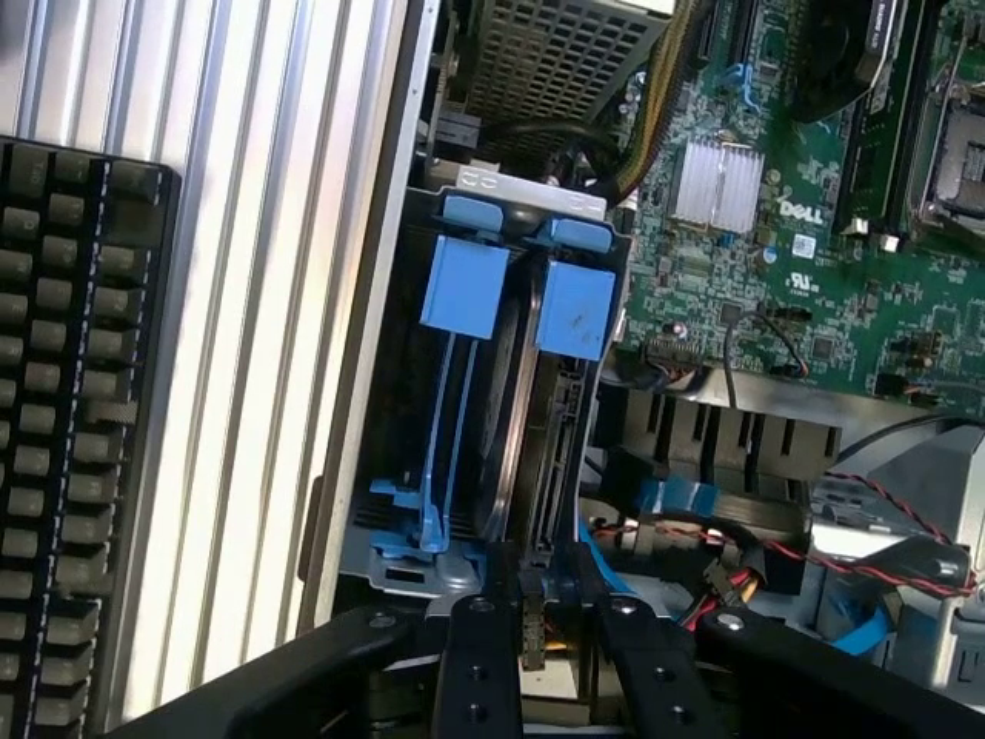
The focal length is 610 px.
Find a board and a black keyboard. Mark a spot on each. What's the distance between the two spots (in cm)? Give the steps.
Board: at (870, 299), depth ≈ 34.1 cm
Black keyboard: at (86, 219), depth ≈ 27.6 cm
Gap in the image plane ≈ 40.2 cm
Depth gap = 34.1 - 27.6 = 6.5 cm
Distance = sqrt(gap in the image plane^2 + depth gap^2) = sqrt(40.2^2 + 6.5^2) = 40.7 cm
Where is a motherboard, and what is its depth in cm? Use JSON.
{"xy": [802, 207], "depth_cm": 33.5}
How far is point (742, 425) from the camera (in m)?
0.256
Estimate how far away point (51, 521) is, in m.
0.279
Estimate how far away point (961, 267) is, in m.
0.350
